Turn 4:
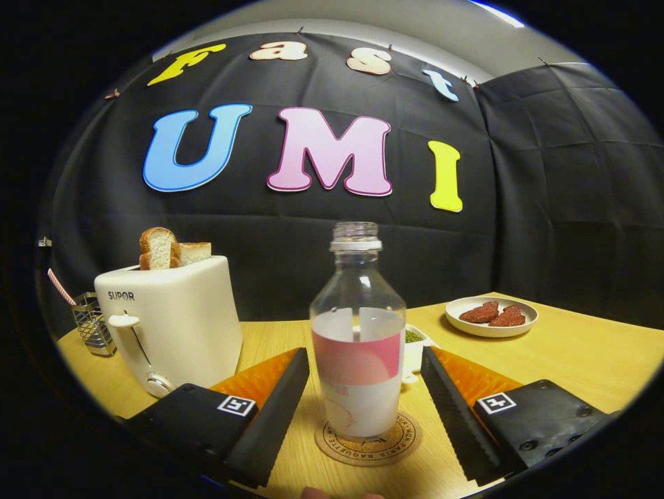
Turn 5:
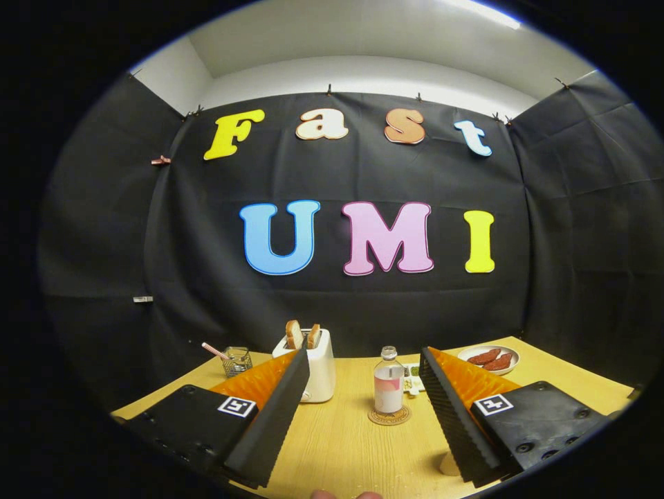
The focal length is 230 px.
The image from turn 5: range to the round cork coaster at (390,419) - 33.7 cm
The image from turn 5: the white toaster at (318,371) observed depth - 41.6 cm
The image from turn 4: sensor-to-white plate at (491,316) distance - 36.1 cm
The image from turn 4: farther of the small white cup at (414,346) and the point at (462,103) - the point at (462,103)
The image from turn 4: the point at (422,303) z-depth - 69.5 cm
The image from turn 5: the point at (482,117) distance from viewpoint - 95.9 cm
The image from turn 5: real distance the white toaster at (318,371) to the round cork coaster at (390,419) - 20.1 cm
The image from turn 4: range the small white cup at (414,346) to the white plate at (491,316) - 21.1 cm
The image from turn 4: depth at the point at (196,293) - 17.5 cm
